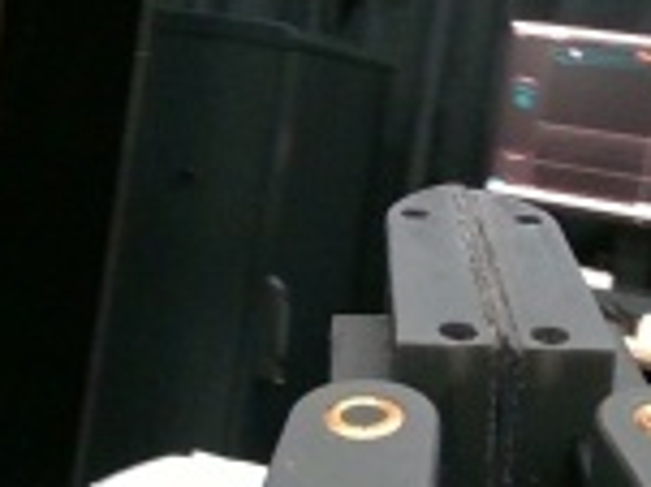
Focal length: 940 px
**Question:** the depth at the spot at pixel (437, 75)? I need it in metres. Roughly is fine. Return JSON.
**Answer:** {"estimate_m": 2.2}

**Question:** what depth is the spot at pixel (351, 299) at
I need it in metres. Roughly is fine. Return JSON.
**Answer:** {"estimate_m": 2.1}

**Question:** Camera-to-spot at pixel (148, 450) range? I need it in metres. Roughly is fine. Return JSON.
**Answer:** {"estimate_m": 1.8}

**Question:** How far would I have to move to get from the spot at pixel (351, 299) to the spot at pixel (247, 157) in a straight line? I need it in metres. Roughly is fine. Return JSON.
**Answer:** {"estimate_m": 0.6}

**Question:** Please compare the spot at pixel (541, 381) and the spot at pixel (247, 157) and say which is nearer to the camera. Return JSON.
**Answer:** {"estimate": "spot at pixel (541, 381)"}

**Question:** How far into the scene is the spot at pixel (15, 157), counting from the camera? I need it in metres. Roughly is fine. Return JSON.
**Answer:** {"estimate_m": 1.5}

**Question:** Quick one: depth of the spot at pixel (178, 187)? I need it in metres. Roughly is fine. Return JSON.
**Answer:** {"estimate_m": 1.7}

